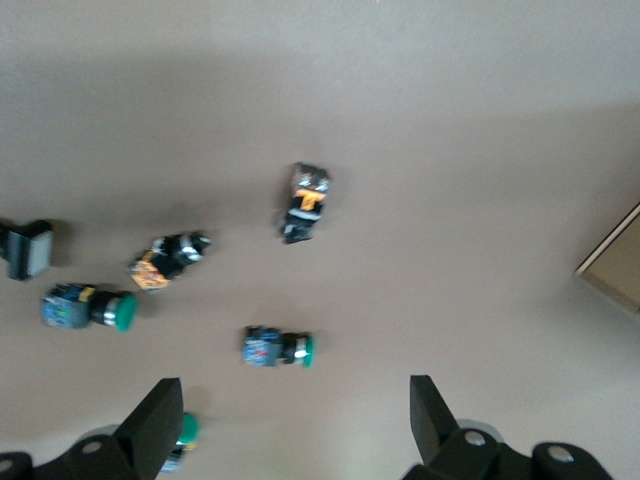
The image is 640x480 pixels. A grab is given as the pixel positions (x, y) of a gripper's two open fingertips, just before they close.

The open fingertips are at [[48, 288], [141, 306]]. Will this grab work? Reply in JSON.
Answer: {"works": true}

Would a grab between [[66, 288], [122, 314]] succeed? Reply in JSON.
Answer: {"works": false, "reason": "too_narrow"}

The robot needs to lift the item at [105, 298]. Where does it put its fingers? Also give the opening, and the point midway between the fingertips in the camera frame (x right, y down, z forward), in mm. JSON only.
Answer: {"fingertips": [[86, 272], [92, 327]], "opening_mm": 68, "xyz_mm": [-240, 62, 397]}

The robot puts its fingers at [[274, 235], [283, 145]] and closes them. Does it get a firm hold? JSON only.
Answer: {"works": false, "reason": "slips"}

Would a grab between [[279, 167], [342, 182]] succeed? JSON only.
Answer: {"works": true}

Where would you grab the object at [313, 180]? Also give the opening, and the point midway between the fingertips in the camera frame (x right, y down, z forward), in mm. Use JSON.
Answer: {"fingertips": [[277, 198], [327, 211]], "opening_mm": 51, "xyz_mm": [-19, -36, 379]}

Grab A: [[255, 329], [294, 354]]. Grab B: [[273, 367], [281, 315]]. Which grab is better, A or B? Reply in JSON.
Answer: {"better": "B", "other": "too_narrow"}

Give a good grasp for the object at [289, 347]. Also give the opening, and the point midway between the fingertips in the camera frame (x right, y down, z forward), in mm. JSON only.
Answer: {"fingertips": [[275, 321], [280, 361]], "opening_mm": 59, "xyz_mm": [-52, 116, 449]}

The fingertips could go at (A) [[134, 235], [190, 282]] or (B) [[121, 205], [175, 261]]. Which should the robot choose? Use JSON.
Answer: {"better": "A", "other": "finger_hits_object"}

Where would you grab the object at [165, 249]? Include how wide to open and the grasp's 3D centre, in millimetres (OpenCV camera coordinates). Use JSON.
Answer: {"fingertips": [[148, 230], [192, 272]], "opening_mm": 60, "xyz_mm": [-151, 11, 386]}

